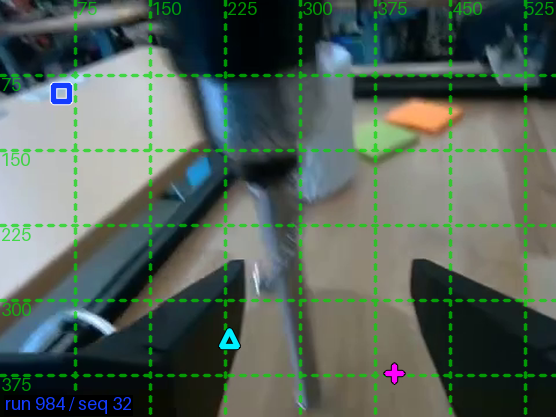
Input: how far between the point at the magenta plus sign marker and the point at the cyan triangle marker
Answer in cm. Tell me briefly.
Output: That's roughly 15.9 centimetres.
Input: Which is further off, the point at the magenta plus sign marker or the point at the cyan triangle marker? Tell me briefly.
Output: That would be the point at the magenta plus sign marker.
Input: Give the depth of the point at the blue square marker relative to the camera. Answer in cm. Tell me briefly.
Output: Looks like 98.0 centimetres.
